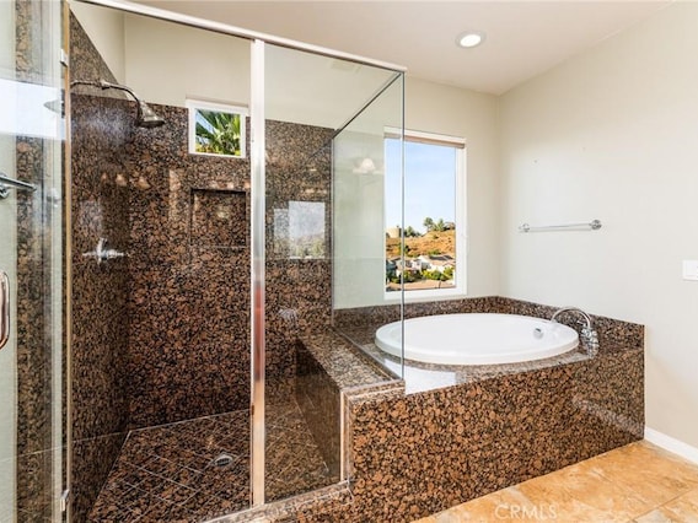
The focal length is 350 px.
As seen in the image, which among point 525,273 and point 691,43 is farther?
point 525,273

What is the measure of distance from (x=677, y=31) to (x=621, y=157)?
2.35 ft

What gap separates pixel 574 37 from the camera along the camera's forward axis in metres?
2.33

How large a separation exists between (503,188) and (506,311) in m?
1.15

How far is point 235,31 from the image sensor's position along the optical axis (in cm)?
140

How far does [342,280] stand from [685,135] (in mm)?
2233

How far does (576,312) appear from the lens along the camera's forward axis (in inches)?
96.9

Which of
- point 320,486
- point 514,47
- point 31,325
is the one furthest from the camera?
point 514,47

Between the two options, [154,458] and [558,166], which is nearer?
[154,458]

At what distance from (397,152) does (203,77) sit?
1469 mm

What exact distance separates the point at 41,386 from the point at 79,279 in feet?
1.49

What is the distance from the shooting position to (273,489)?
1473 mm

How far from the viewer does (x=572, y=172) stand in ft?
8.48

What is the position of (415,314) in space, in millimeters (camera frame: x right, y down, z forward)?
(579, 458, 2959)

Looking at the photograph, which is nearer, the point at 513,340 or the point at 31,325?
the point at 31,325

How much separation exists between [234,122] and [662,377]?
3234 millimetres

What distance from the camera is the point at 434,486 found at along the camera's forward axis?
1528 mm

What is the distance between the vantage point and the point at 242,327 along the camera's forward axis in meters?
2.54

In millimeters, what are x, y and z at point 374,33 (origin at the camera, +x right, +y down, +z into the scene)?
(175, -1540, 2351)

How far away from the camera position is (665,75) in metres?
2.01

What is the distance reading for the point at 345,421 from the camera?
4.80 ft

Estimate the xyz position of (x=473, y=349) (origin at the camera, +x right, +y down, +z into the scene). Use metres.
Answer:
(1.00, 0.70, 2.73)

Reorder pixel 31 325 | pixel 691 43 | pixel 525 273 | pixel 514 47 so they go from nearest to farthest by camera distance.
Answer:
pixel 31 325 < pixel 691 43 < pixel 514 47 < pixel 525 273
